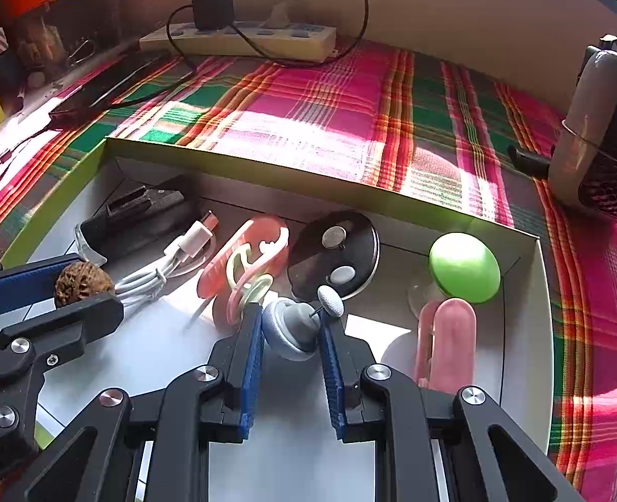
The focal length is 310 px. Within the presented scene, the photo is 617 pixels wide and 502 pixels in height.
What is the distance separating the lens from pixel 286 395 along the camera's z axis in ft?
0.375

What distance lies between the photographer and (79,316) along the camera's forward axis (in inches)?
3.58

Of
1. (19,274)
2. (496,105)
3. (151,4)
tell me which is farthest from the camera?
(151,4)

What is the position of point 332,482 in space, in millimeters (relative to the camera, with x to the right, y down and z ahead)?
(11, 88, 95)

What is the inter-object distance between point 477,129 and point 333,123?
0.137 meters

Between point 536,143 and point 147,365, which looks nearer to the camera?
point 147,365

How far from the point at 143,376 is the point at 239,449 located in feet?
0.166

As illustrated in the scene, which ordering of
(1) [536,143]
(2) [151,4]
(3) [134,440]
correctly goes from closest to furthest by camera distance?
1. (3) [134,440]
2. (1) [536,143]
3. (2) [151,4]

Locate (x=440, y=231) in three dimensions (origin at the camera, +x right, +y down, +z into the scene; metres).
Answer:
(0.061, -0.008, 0.134)

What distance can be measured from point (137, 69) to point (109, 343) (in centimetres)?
30.2

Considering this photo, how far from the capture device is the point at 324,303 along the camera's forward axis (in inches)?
4.30

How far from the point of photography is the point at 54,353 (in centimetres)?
7.6

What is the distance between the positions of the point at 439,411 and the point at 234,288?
0.089 metres

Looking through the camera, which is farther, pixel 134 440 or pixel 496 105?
pixel 496 105

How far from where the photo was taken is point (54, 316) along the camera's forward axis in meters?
0.082

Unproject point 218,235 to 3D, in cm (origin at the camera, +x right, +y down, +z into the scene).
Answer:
(-4.5, -0.8, 15.3)

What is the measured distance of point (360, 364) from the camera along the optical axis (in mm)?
87

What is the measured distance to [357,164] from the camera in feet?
0.639

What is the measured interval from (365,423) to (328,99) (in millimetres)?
245

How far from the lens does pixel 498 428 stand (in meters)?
0.057

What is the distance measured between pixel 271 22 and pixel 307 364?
368mm

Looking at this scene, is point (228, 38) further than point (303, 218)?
Yes

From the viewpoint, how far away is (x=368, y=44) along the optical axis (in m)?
0.346
